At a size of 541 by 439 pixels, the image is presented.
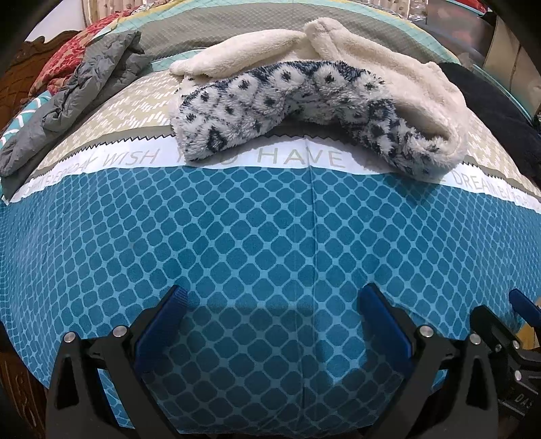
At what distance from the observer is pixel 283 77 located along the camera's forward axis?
0.127 metres

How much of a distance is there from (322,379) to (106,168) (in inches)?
9.16

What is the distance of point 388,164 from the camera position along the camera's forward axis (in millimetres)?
156

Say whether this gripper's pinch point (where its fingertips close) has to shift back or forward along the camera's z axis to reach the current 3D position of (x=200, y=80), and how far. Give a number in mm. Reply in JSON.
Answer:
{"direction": "forward", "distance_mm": 59}

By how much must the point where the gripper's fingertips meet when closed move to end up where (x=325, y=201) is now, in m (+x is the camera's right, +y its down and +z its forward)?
(0.036, -0.052, 0.001)

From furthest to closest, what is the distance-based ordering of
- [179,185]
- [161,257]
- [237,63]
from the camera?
[237,63] → [179,185] → [161,257]

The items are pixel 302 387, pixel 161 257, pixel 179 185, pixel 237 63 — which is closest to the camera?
pixel 302 387

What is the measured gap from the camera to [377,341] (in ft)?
0.295

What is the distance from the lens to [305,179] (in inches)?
5.52

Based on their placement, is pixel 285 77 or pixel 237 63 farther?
pixel 237 63

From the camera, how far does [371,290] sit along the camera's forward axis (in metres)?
0.093

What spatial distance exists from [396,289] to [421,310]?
0.025m

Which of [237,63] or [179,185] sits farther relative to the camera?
[237,63]

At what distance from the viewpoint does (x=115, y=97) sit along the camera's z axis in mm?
257

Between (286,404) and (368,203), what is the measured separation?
13.4 cm

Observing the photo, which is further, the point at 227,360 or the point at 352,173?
the point at 352,173

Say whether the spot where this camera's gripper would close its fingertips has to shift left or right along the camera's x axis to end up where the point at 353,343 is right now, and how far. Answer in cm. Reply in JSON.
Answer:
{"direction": "right", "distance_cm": 4.3}

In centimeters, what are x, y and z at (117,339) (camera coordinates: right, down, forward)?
(-6.0, 4.3, 5.6)

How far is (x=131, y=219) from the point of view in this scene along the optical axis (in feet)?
0.387

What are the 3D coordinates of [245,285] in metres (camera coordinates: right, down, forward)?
(-0.013, 0.030, 0.105)

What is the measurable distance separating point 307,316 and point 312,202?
0.071 m

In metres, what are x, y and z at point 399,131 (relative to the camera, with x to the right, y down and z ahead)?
(0.105, -0.079, 0.132)

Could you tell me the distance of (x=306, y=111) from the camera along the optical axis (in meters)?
0.157

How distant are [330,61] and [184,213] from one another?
167mm

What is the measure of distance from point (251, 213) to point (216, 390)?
0.336 ft

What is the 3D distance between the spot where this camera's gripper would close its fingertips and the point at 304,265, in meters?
0.030

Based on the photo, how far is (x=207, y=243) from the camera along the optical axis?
11.5 cm
